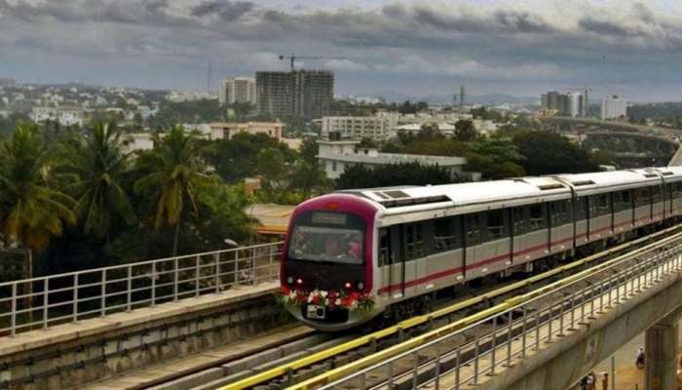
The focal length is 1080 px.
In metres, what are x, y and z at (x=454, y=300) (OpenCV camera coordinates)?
(2.58, 2.40, 24.47)

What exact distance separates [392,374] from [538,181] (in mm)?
18482

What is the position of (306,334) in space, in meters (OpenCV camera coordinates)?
(-0.68, 2.73, 21.06)

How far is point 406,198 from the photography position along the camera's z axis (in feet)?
70.3

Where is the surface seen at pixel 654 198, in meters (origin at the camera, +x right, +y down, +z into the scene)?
(12.30, 0.13, 42.34)

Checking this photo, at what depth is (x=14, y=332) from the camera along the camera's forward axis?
16.3 meters

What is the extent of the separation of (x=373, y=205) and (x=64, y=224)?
29.3m

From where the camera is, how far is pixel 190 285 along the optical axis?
124 ft

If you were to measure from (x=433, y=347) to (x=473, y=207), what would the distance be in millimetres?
9427

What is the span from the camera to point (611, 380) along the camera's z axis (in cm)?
4462

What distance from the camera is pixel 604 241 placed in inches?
1435

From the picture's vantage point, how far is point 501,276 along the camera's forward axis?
2750cm

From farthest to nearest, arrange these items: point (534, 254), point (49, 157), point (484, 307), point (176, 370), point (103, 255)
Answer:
point (103, 255) → point (49, 157) → point (534, 254) → point (484, 307) → point (176, 370)

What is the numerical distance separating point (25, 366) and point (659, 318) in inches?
748

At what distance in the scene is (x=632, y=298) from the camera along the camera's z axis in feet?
80.2

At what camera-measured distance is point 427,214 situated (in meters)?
21.6

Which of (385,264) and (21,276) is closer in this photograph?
(385,264)

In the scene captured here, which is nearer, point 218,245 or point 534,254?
point 534,254

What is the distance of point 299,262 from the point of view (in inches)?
790

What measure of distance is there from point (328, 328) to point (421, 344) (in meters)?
4.22

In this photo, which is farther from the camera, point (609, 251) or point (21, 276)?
point (21, 276)

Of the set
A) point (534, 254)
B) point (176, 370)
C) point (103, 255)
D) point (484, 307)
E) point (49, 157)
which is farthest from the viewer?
point (103, 255)

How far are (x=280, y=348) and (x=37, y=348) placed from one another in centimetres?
446
